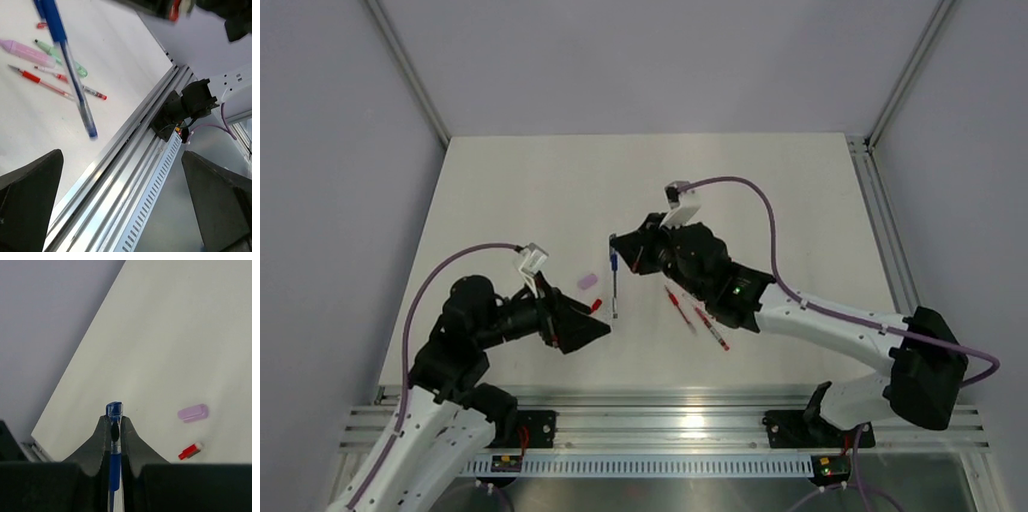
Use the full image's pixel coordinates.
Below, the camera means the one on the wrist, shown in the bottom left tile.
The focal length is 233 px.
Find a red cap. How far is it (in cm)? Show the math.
Position in the image: (190, 451)
Edge pixels: (179, 457), (202, 444)
Span in the image = √((202 - 179)² + (457 - 444)²) = 26 px
Real span ≈ 4.1 cm
Distance from the camera = focal length · real span / span in the image = 233 · 4.1 / 26 = 36.7 cm
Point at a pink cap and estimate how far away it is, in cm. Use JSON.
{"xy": [192, 412], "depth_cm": 37.6}
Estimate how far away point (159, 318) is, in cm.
52.3
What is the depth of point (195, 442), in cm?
36.9
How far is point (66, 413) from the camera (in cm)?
60.4
